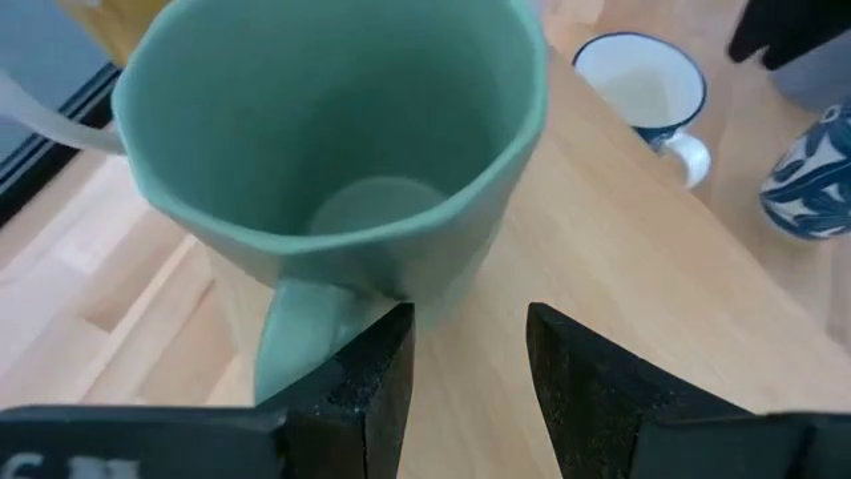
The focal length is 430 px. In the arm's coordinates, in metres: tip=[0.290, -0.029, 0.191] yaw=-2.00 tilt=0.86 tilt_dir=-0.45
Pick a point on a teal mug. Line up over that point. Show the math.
Teal mug: pixel (334, 133)
Going straight down, the gripper lands at: (451, 378)
Error right in the image ≈ -0.043 m
Error up in the image ≈ 0.073 m
Image right, in the arm's axes = (cos(yaw), sin(yaw)) = (cos(-2.00), sin(-2.00)) = (-0.416, -0.909)
Image up, in the arm's axes = (-sin(yaw), cos(yaw)) = (0.909, -0.416)
Move = error right * image right + error up * image up = -0.043 * (-0.416, -0.909) + 0.073 * (0.909, -0.416) = (0.084, 0.009) m
Target = tip + move = (0.290, -0.029) + (0.084, 0.009) = (0.374, -0.020) m
Length of the move = sqrt(0.084^2 + 0.009^2) = 0.084 m
Lined up before the move (within 0.02 m)? 0.084 >= 0.02, so no
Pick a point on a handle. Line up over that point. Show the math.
Handle: pixel (299, 347)
Going straight down, the gripper lands at: (451, 378)
Error right in the image ≈ -0.035 m
Error up in the image ≈ -0.015 m (measured in the arm's xy plane; from this camera angle, the point appears above the landing spot)
Image right, in the arm's axes = (cos(yaw), sin(yaw)) = (cos(-2.00), sin(-2.00)) = (-0.416, -0.909)
Image up, in the arm's axes = (-sin(yaw), cos(yaw)) = (0.909, -0.416)
Move = error right * image right + error up * image up = -0.035 * (-0.416, -0.909) + (-0.015) * (0.909, -0.416) = (0.001, 0.038) m
Target = tip + move = (0.290, -0.029) + (0.001, 0.038) = (0.291, 0.009) m
Length of the move = sqrt(0.001^2 + 0.038^2) = 0.038 m
Lined up before the move (within 0.02 m)? 0.038 >= 0.02, so no
